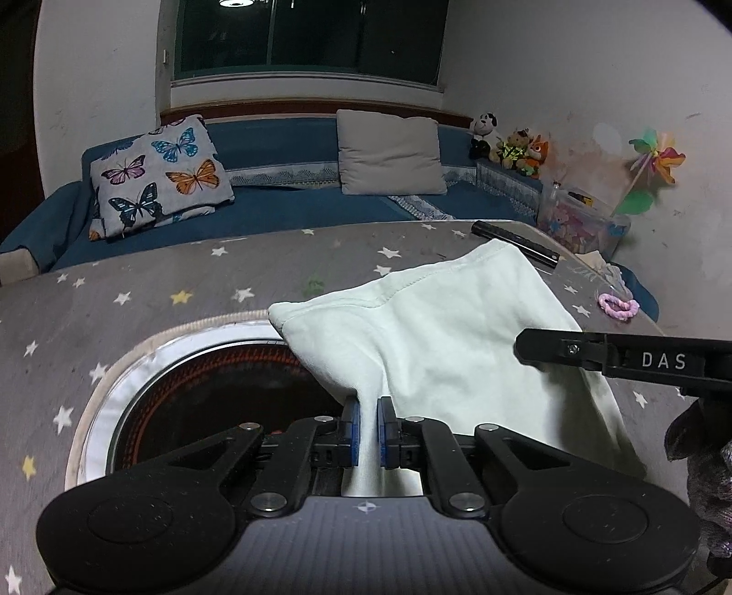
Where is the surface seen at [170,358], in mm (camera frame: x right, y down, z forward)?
(-181, 34, 273)

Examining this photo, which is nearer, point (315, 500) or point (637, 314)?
point (315, 500)

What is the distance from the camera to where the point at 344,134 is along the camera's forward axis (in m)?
1.531

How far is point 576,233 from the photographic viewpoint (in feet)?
4.222

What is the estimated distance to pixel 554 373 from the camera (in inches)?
6.75

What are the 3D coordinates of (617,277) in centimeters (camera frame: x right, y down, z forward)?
(95.8, -17.0, 103.9)

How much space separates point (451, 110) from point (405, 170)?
1.121 metres

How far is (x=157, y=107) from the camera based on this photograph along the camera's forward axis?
4.166ft

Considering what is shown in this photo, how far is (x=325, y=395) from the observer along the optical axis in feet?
0.879

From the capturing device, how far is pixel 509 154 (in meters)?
1.716

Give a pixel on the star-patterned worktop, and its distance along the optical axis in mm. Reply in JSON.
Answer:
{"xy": [137, 293], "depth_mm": 335}

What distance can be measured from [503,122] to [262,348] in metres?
2.203

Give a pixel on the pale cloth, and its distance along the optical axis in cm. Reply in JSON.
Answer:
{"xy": [457, 339], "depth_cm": 18.1}

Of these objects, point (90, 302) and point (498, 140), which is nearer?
point (90, 302)

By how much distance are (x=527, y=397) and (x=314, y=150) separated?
1727 mm

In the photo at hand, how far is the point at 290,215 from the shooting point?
4.387 ft

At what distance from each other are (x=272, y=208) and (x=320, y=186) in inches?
14.78

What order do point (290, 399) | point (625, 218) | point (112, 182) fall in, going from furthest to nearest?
point (625, 218)
point (112, 182)
point (290, 399)

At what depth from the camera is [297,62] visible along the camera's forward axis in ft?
6.124
